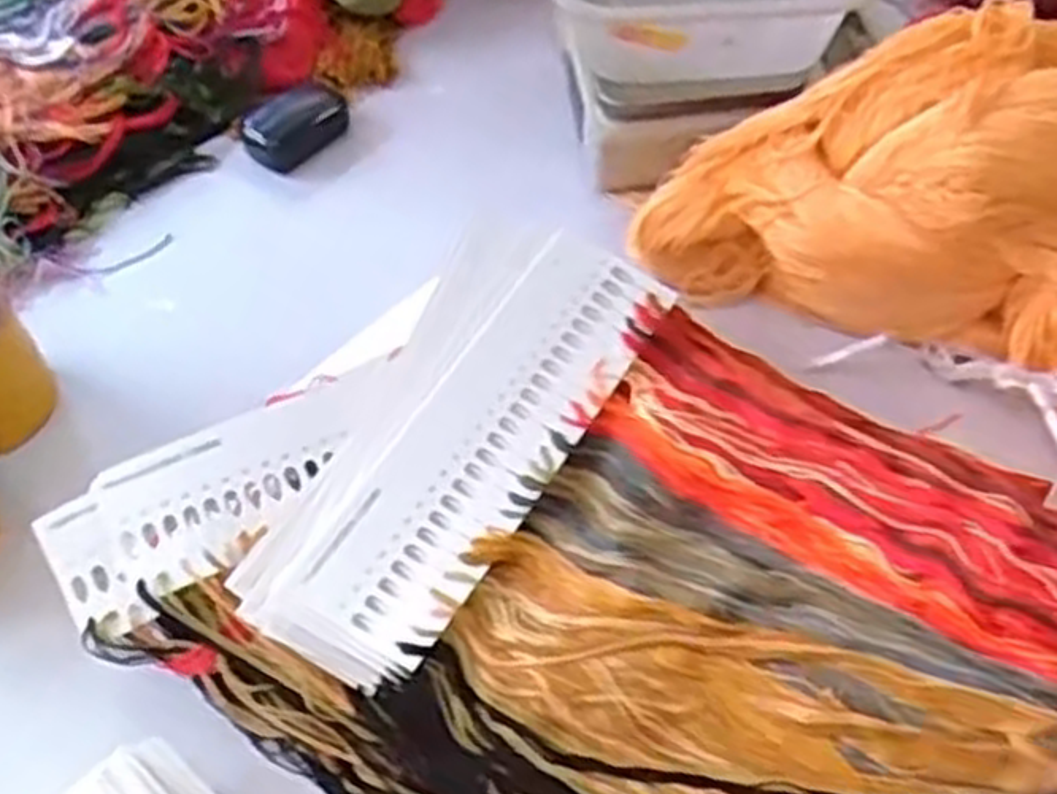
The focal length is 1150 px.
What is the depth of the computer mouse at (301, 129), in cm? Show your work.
Edge pixels: (249, 155), (341, 94)
Physical span: about 8.1 cm
Span in the image = sqrt((341 - 249)^2 + (155 - 94)^2) = 110 px
Distance from the camera = focal length * physical span / span in the image = 1150 * 8.1 / 110 = 84.7 cm
